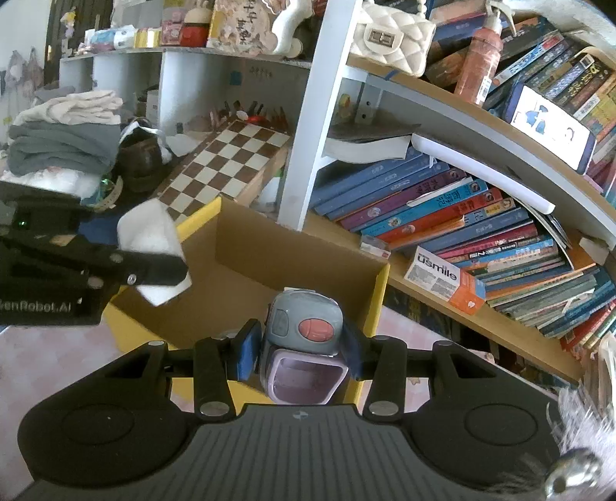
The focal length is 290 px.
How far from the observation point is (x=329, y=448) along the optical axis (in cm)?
4.5

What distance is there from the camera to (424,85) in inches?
11.34

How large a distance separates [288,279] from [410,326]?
214mm

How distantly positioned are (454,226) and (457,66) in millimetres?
248

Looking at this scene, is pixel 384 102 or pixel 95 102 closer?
pixel 95 102

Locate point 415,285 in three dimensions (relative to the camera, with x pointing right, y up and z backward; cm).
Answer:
(19.2, -4.8, -44.5)

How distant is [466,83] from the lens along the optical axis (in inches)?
10.90

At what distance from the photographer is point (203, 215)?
13.54 inches

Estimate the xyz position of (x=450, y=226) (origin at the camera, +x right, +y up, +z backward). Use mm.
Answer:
(242, 48, -412)

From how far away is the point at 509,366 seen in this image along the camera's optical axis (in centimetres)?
48.3

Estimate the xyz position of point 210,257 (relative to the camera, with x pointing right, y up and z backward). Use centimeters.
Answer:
(-13.2, -0.1, -41.9)

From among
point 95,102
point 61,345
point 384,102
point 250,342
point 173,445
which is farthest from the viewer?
point 384,102

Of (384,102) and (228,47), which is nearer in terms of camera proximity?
(228,47)

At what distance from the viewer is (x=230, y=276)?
1.410ft

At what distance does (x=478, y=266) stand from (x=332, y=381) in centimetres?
43.4

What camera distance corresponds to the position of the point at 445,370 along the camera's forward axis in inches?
2.64

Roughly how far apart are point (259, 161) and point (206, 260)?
18.3cm

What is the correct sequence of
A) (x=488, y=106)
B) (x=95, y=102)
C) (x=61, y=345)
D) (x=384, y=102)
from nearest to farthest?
(x=61, y=345) → (x=488, y=106) → (x=95, y=102) → (x=384, y=102)

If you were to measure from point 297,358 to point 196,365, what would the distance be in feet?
0.165

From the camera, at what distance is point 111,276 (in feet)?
0.365

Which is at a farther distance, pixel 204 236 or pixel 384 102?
pixel 384 102

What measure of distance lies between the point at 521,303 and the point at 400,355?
0.513 m

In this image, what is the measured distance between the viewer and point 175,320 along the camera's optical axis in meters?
0.347
